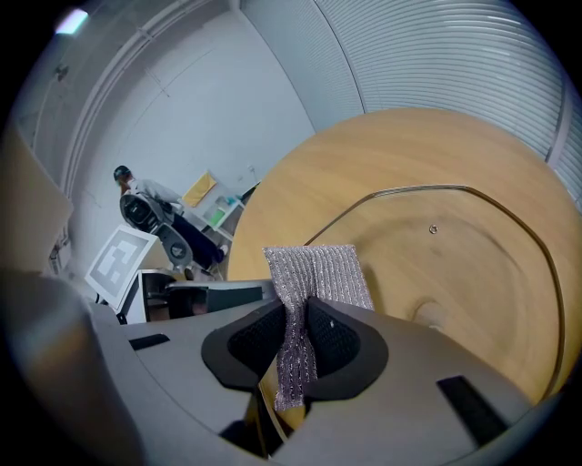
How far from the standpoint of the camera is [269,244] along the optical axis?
0.283m

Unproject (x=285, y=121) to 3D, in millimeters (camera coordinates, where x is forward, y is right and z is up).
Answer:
(1546, -144, 1477)

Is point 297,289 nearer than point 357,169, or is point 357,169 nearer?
point 297,289

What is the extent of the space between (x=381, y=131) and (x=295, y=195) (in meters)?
0.357

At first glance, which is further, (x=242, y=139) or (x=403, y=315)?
(x=242, y=139)

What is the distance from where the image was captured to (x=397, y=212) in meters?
0.186

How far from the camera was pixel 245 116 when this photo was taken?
140.7 cm

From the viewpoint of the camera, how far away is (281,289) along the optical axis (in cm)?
10.0

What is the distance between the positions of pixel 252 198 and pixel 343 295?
428 mm

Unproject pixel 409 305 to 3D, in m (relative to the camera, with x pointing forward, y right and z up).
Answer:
(0.119, 0.130, -0.084)

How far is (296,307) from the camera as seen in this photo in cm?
9.8

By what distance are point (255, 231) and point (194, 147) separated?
82.57 inches

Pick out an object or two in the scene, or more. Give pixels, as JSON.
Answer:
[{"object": "mesh cloth", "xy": [314, 272]}]

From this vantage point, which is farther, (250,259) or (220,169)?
(220,169)

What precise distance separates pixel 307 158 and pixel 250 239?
12.89 inches

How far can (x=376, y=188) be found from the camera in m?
0.232

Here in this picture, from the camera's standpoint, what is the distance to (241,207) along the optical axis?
133.9 cm

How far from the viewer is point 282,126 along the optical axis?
5.224 ft
